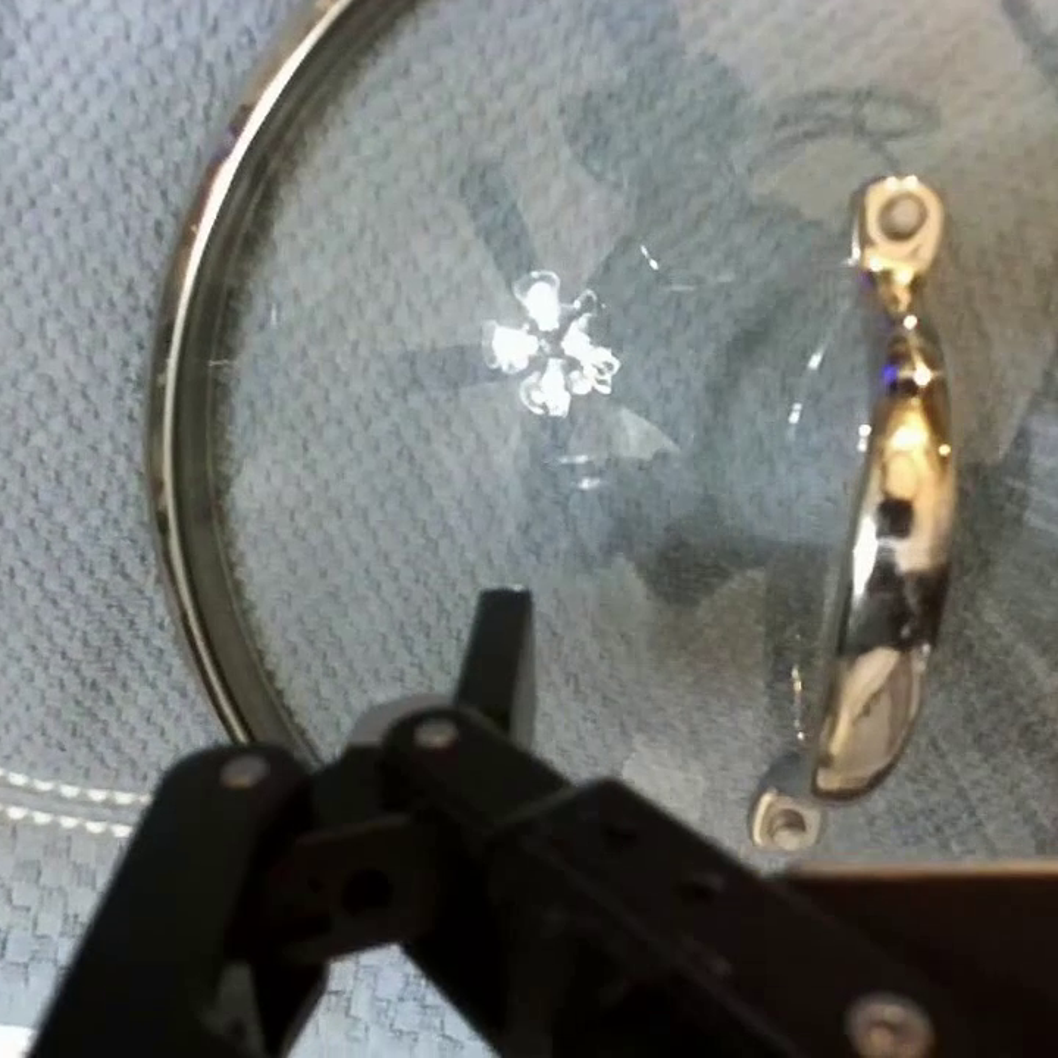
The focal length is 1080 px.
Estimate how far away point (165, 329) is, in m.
0.20
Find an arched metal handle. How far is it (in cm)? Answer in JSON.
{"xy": [894, 578], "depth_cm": 16.9}
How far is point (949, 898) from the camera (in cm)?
9.3
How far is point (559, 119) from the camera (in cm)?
20.3
